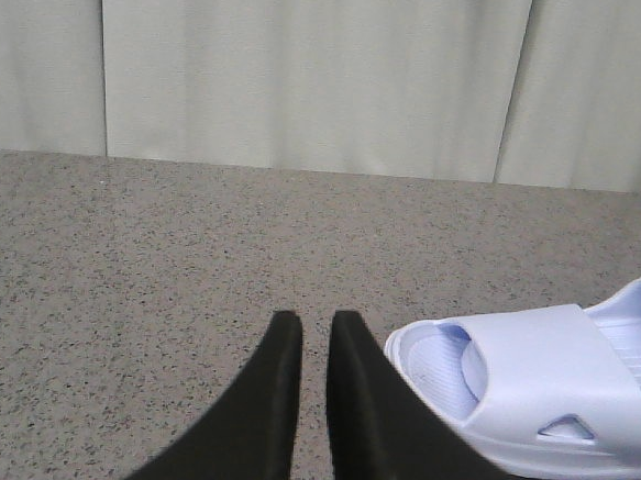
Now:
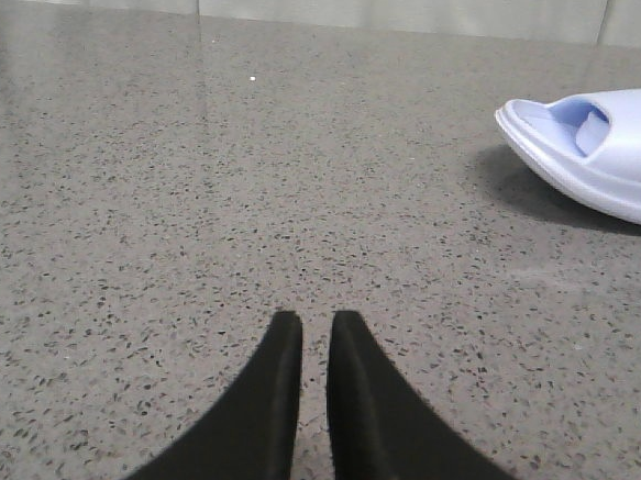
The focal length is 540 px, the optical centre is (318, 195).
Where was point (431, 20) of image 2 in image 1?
[340, 159]
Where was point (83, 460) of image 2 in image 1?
out of view
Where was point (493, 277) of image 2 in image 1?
out of view
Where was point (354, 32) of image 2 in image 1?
[266, 173]
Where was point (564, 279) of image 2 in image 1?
out of view
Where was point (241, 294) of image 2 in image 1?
out of view
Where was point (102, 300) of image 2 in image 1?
out of view
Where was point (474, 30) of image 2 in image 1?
[381, 168]
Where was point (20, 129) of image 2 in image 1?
out of view
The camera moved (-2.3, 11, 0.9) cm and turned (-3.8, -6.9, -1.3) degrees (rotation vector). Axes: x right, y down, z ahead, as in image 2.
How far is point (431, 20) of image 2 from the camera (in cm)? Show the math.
In image 1: (340, 159)
Lens distortion: small
Corrected for the turn = (340, 159) rotated by (3.8, 6.9, 1.3) degrees = (407, 123)
Shift in y = 123 - 20 = 103 px
Pixels from centre = 123 - 195 = -72 px
Depth = (focal length * move down - pixels from centre * move ahead) / shift = (540 * 11 - (-72) * 0.9) / 103 = (5940 - (-64.8)) / 103 = 6004.8 / 103 = 58.3 cm
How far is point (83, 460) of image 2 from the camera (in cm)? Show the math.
In image 1: out of view, so can't triangulate
Depth by eye: about 15.3 cm
